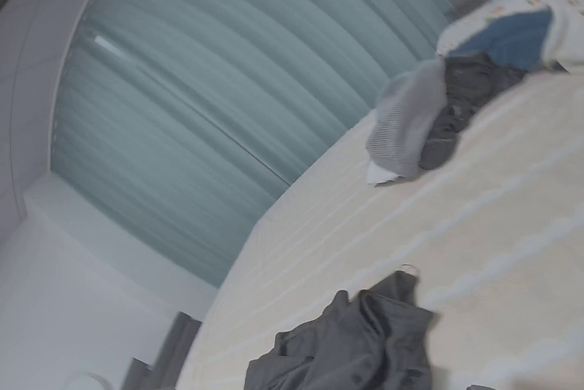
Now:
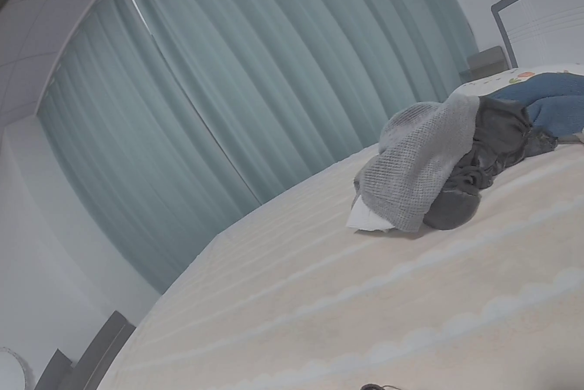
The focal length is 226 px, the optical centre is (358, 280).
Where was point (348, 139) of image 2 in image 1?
[354, 104]
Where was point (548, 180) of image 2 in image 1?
[512, 112]
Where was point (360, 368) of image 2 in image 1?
[389, 264]
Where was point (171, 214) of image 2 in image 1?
[210, 215]
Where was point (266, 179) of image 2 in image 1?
[289, 162]
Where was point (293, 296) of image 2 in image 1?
[339, 240]
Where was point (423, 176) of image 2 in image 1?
[409, 135]
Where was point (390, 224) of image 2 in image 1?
[396, 174]
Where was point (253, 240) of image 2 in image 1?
[295, 215]
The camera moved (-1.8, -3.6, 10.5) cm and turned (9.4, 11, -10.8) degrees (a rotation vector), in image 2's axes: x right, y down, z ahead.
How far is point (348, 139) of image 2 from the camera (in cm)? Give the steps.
Match in image 1: (354, 104)
Lens distortion: too large to triangulate
Depth ≈ 121.7 cm
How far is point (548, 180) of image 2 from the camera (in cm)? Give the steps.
Match in image 1: (512, 112)
Lens distortion: too large to triangulate
Depth ≈ 19.8 cm
